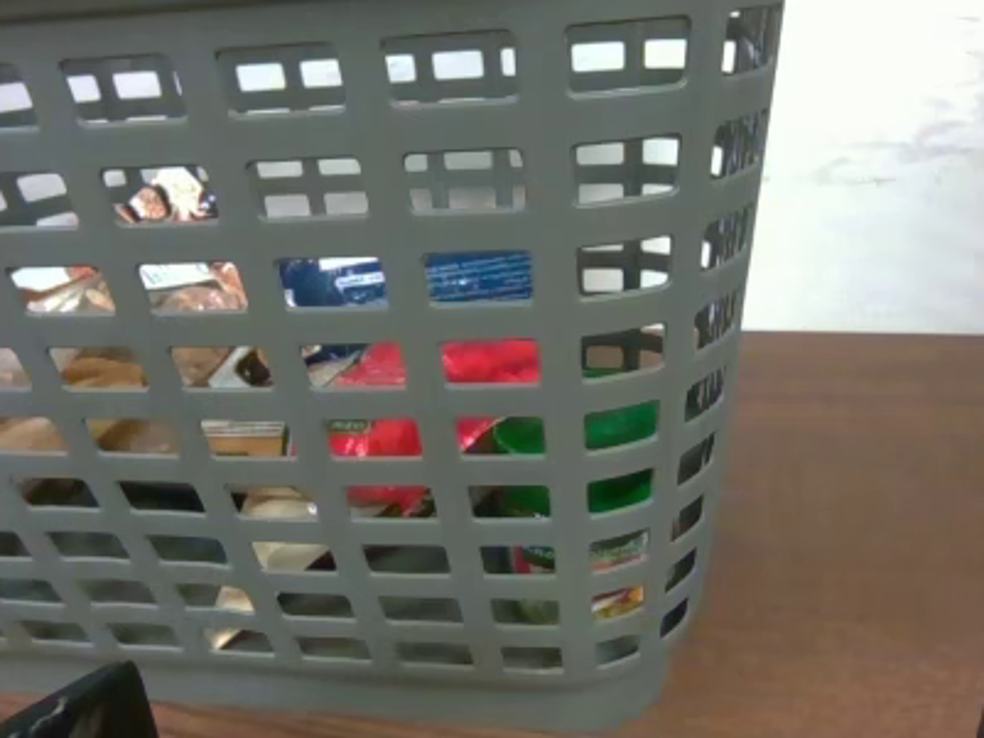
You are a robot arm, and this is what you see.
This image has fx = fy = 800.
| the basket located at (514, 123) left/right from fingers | Left 1.3 cm. |
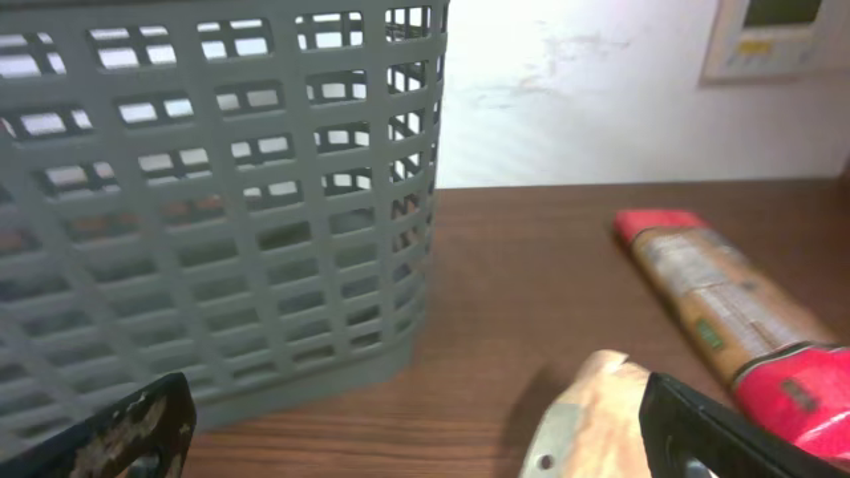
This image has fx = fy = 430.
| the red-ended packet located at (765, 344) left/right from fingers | Right 23.0 cm. |
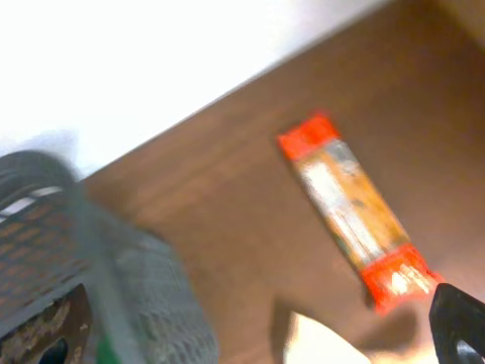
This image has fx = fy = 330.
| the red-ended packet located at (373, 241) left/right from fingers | Right 14.6 cm. |
